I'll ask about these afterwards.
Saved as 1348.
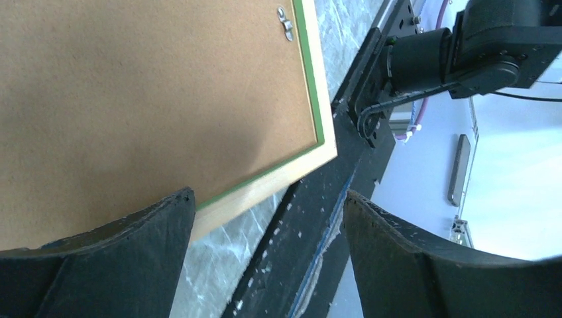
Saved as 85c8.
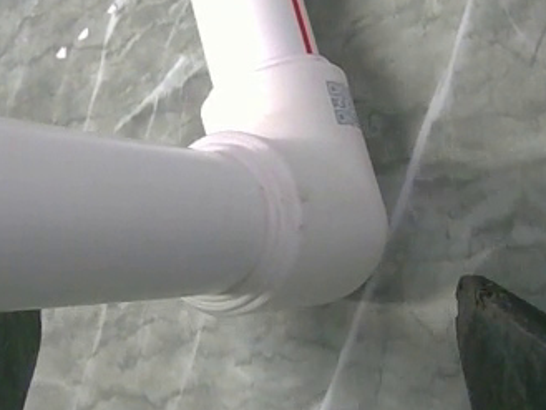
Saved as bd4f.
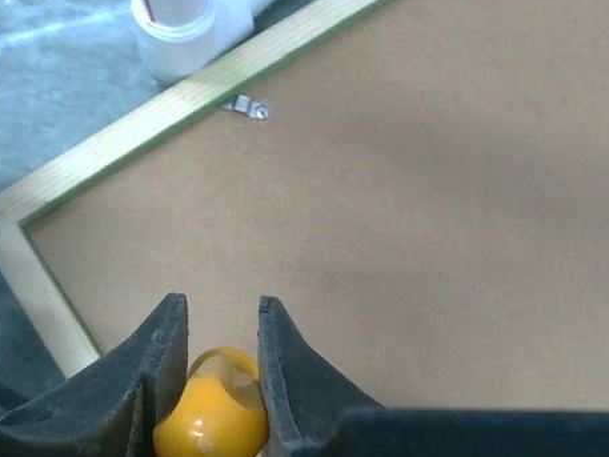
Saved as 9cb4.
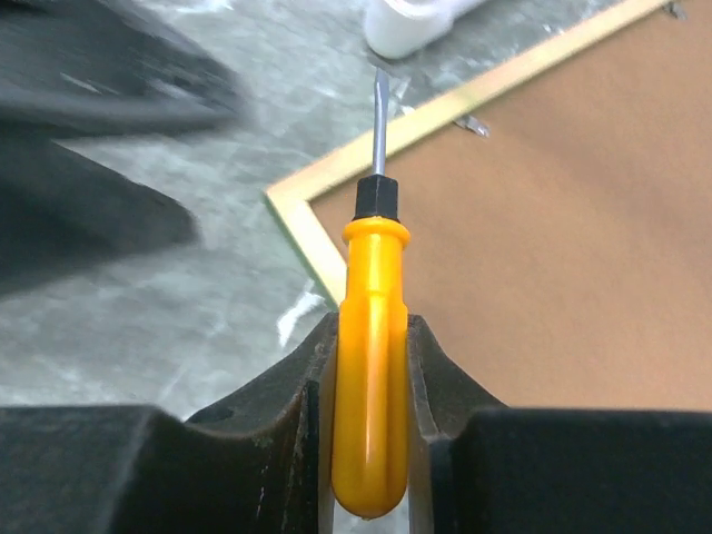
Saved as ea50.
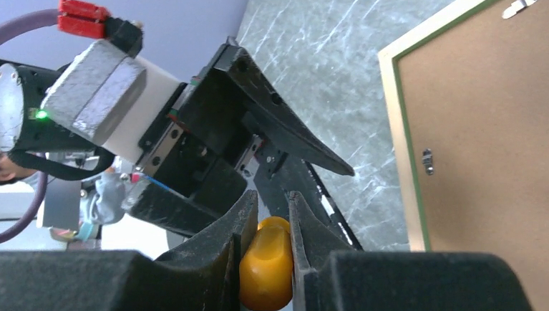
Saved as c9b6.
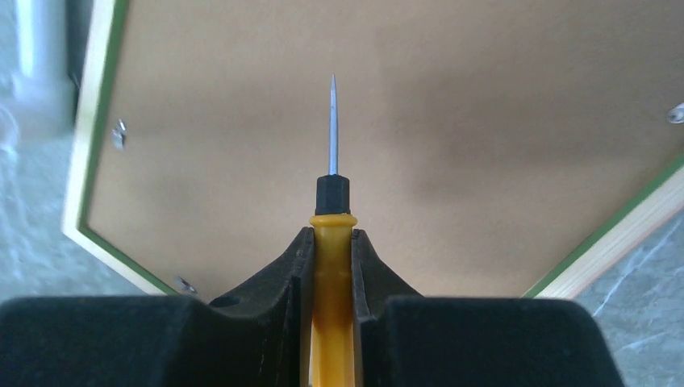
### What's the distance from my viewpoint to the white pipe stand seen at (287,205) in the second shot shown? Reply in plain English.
From the lens, the white pipe stand seen at (287,205) in the second shot shown is about 13.4 cm away.

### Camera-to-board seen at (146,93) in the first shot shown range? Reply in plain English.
From the lens, the board seen at (146,93) in the first shot shown is about 13.7 cm away.

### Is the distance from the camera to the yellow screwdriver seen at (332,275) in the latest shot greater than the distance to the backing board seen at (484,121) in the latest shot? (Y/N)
N.

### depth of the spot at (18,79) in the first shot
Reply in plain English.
The distance between the lens and the spot at (18,79) in the first shot is 10.5 cm.

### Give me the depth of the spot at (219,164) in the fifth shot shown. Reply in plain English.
The spot at (219,164) in the fifth shot shown appears at a camera distance of 21.8 cm.

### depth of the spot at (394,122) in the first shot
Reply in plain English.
From the lens, the spot at (394,122) in the first shot is about 36.7 cm away.

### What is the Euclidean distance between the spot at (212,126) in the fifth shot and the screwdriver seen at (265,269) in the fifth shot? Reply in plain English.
In the real scene, the spot at (212,126) in the fifth shot and the screwdriver seen at (265,269) in the fifth shot are separated by 13.6 cm, point to point.

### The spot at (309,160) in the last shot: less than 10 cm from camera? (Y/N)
N.

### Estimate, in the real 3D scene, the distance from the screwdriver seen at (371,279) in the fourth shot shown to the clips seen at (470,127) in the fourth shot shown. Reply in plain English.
The Euclidean distance from the screwdriver seen at (371,279) in the fourth shot shown to the clips seen at (470,127) in the fourth shot shown measures 18.3 cm.

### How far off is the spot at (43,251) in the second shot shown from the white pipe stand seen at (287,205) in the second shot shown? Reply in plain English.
The distance separating the white pipe stand seen at (287,205) in the second shot shown and the spot at (43,251) in the second shot shown is roughly 5.2 cm.

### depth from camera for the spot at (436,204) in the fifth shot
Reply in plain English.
Looking through the camera, the spot at (436,204) in the fifth shot is about 25.6 cm away.

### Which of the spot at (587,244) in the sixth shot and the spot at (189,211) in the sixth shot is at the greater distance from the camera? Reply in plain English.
Of the spot at (587,244) in the sixth shot and the spot at (189,211) in the sixth shot, the one sitting further away is the spot at (189,211) in the sixth shot.

